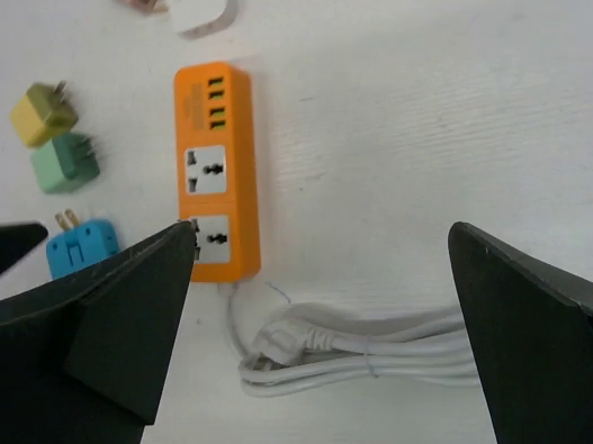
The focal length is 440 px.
If the green plug were pushed directly away from the orange power strip, would it move to the right or left in the image?
a) left
b) right
a
If a laser pointer held at the orange power strip put its dot on the green plug, in which direction across the image was it shining, left or right?
a) left
b) right
a
If detections are sorted by top-left-origin y in ascending order, which comes first, the green plug or the orange power strip?
a) the green plug
b) the orange power strip
b
